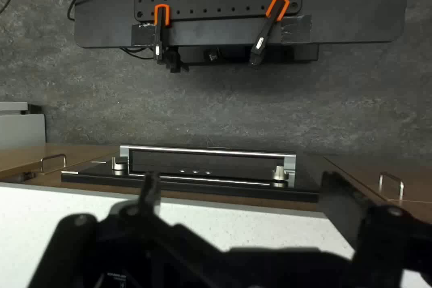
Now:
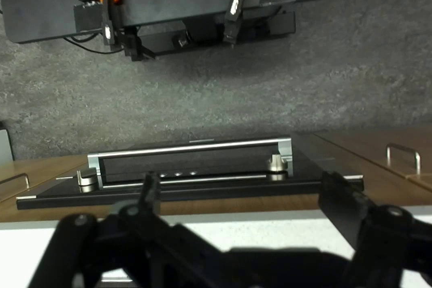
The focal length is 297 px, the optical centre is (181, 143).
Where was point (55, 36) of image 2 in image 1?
[114, 46]
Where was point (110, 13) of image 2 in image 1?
[161, 35]
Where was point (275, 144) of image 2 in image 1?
[282, 158]
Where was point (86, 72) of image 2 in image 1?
[122, 72]
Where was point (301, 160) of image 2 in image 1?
[302, 175]
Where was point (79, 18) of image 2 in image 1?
[134, 35]
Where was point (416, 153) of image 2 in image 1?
[401, 182]
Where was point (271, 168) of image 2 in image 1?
[274, 177]
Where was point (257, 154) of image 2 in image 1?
[264, 164]
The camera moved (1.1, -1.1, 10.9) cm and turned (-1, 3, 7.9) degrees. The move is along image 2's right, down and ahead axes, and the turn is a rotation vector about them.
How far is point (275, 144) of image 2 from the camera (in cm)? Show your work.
Match in image 1: (282, 158)
Lens distortion: small
With the camera's turn undone = (282, 158) rotated by (1, -3, -7.9) degrees = (266, 140)
Disparity in x = 266 - 275 = -9 px, too small to triangulate
Depth by eye ≈ 61.2 cm
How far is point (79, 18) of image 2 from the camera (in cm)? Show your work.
Match in image 1: (134, 35)
Lens distortion: small
With the camera's turn undone = (134, 35) rotated by (1, -3, -7.9) degrees = (103, 37)
Disparity in x = 103 - 79 = 24 px
Pixels from centre = 103 - 181 = -78 px
Depth = (focal length × move right - pixels from centre × move ahead) / disparity = (297 × 1.1 - (-78) × 10.9) / 24 = (326.7 - (-850.2)) / 24 = 1176.9 / 24 = 49.0 cm
